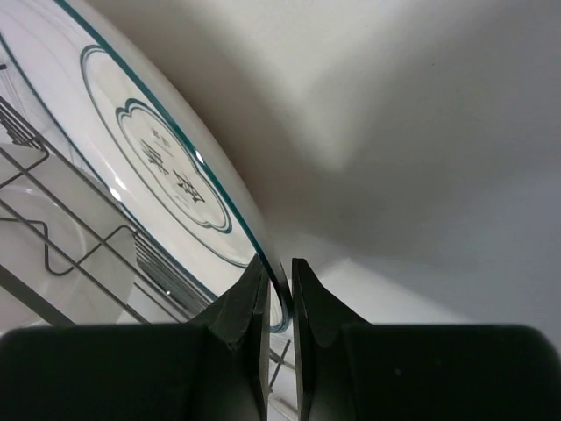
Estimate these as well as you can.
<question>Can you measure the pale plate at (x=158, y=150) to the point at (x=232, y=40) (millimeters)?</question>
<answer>Around 93 mm.</answer>
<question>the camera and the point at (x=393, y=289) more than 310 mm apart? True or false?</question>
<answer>False.</answer>
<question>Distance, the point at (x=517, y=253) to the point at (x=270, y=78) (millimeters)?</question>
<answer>That's roughly 82 mm.</answer>
